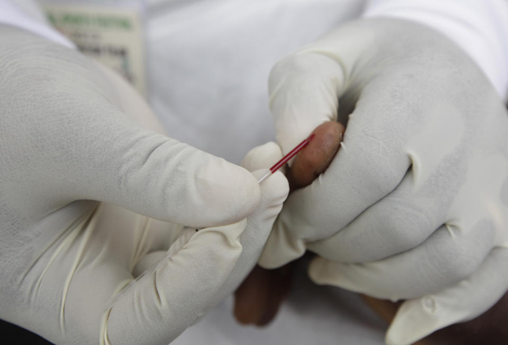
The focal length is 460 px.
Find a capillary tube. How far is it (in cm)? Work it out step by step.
Location: (287, 157)
Endpoints: (257, 182), (314, 134)
Size in pixels = √((314 - 257)² + (182 - 134)²) = 75 px
Actual size ≈ 2.6 cm
Depth = focal length · actual size / size in pixels = 460 · 2.6 / 75 = 15.9 cm
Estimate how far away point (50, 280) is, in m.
0.155
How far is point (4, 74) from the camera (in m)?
0.153
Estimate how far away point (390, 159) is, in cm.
16.3
